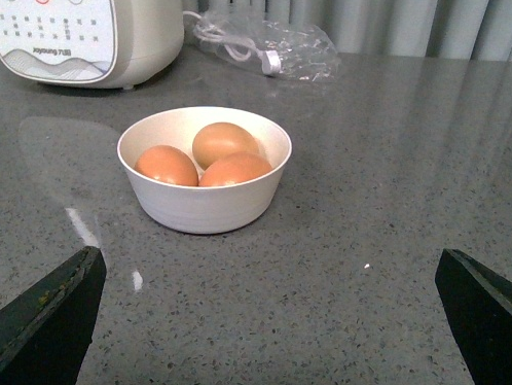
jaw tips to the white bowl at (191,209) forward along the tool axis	128 millimetres
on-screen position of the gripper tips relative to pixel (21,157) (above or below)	below
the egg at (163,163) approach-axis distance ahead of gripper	160 millimetres
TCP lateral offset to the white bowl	32 millimetres to the left
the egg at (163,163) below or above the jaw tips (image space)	above
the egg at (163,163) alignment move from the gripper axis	52 millimetres to the left; 63 millimetres down
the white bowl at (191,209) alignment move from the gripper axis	32 millimetres to the left; 78 millimetres down
